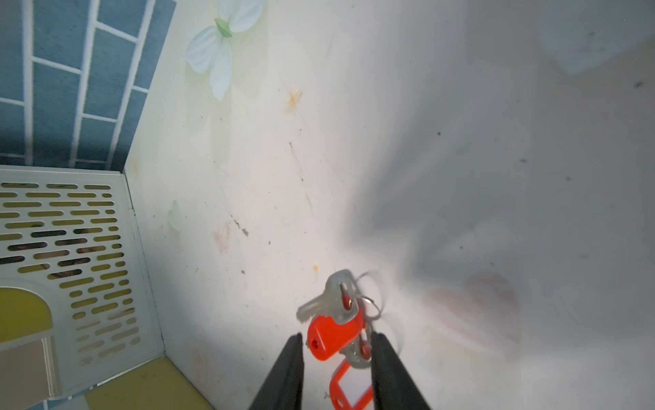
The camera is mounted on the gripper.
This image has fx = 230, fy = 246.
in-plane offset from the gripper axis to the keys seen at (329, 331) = left 0.002 m, down 0.034 m
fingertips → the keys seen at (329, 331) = 0.047 m
